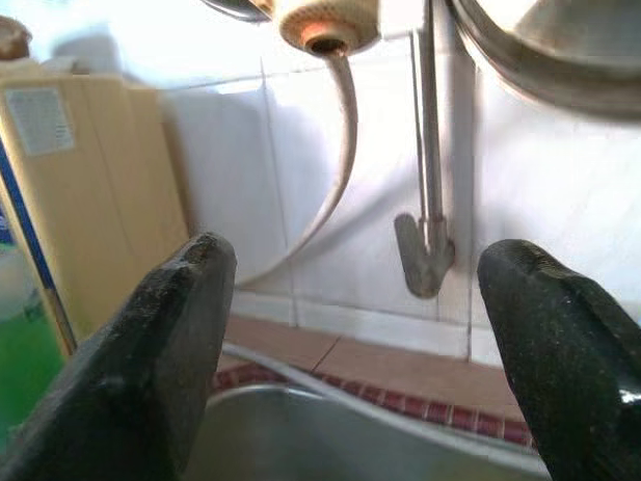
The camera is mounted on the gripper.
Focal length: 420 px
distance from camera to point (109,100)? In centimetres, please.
Approx. 37.5 centimetres.

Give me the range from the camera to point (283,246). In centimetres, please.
Approx. 45.4 centimetres.

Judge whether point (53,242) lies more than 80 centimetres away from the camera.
No.

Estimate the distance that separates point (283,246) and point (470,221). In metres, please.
Approx. 0.197 metres.

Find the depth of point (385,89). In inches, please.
Approx. 13.7 inches.

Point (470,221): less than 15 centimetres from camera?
No.

